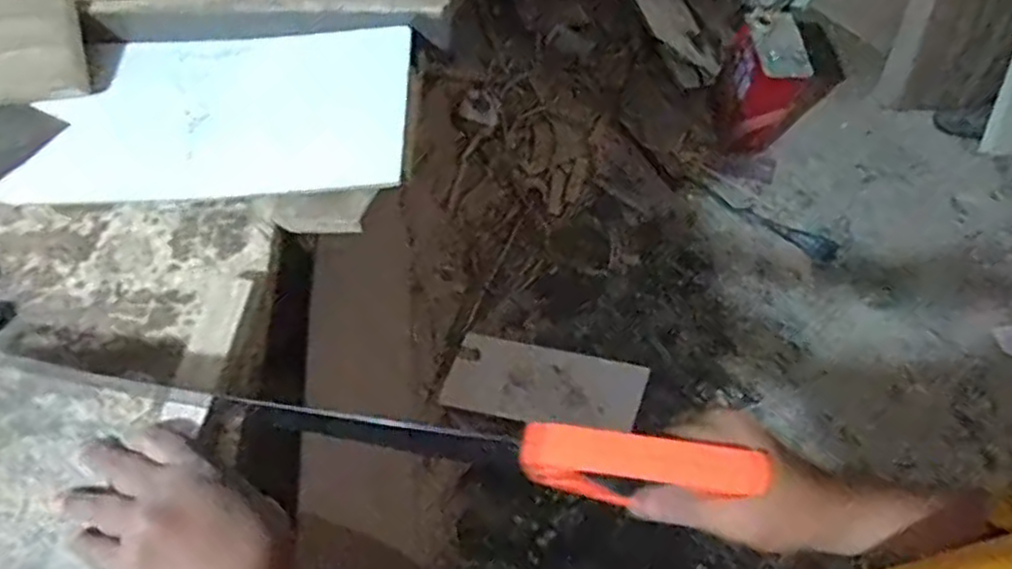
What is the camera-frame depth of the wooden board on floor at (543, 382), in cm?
132.8
